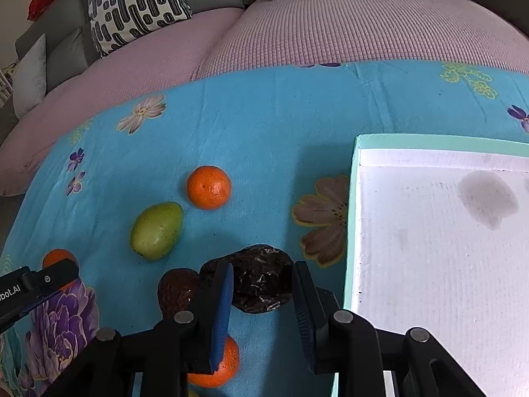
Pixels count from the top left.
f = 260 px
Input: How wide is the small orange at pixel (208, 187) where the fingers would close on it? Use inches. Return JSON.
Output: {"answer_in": 1.4}
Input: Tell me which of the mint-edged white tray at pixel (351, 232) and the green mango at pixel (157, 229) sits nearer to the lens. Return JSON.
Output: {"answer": "mint-edged white tray"}
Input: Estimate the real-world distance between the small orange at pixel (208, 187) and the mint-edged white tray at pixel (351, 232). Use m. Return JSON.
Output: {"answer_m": 0.110}
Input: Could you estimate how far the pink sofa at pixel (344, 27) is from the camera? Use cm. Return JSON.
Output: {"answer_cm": 31.5}
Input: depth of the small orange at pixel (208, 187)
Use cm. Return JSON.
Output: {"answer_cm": 19.2}
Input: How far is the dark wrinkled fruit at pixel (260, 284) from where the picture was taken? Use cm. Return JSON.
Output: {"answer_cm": 11.5}
